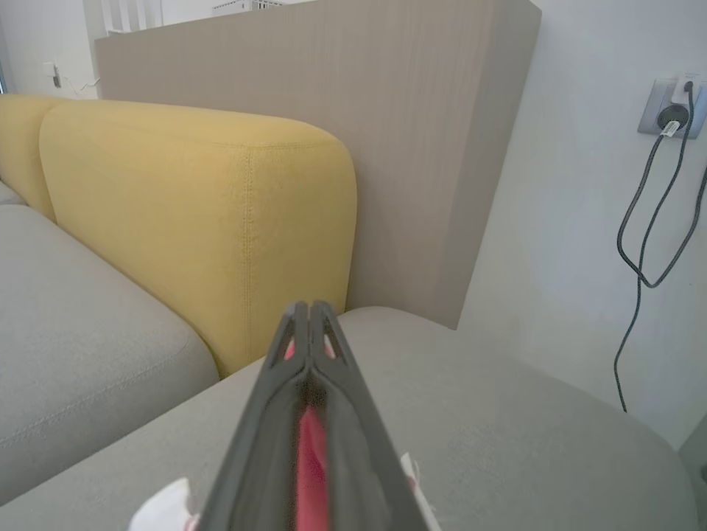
the point at (x=4, y=203) depth value ... 109cm
straight-line distance the point at (x=1, y=385) to the point at (x=4, y=203) ... 109cm
closer: the point at (x=213, y=104) or the point at (x=1, y=385) ... The point at (x=1, y=385)
